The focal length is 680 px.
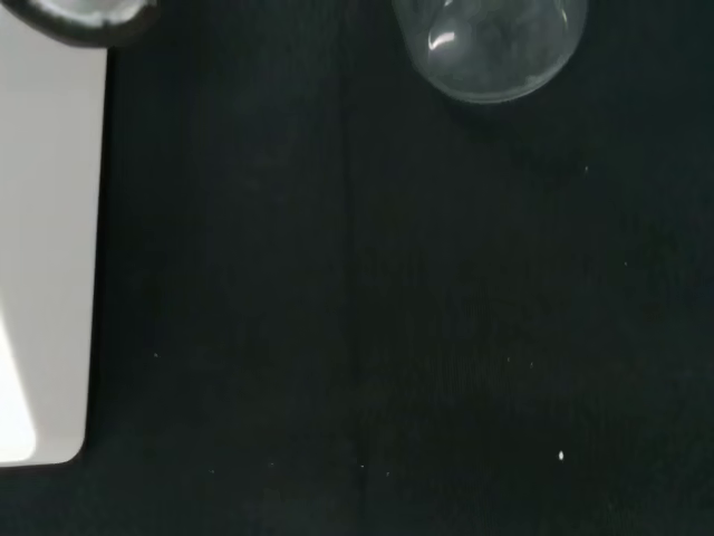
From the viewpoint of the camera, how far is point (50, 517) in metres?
0.187

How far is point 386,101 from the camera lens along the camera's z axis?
199mm

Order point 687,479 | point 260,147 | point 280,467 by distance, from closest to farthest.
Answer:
point 687,479, point 280,467, point 260,147

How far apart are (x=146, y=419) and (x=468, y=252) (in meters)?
0.099

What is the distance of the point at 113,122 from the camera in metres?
0.219

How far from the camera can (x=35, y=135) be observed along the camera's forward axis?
18.0 centimetres

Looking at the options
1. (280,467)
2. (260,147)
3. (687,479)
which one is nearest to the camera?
(687,479)

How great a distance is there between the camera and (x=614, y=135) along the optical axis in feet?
0.593

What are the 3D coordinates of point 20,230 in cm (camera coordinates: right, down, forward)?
(-8.4, -1.0, 17.0)

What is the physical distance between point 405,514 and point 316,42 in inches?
5.47

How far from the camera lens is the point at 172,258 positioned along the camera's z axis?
20.1 centimetres

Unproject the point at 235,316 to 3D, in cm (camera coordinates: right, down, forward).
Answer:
(-3.5, 1.3, 19.1)

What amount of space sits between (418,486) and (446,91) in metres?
0.107

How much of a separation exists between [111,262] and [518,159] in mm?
122

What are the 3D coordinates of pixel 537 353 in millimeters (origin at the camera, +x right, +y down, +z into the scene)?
(44, 21, 170)

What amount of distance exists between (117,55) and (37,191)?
7.1cm

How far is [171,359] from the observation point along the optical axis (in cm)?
19.2

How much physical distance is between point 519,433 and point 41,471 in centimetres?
13.1

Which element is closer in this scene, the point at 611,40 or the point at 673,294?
the point at 673,294

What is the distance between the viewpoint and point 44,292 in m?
0.175

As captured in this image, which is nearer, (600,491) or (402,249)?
(600,491)

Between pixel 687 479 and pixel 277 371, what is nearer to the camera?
pixel 687 479

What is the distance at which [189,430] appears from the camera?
0.185m
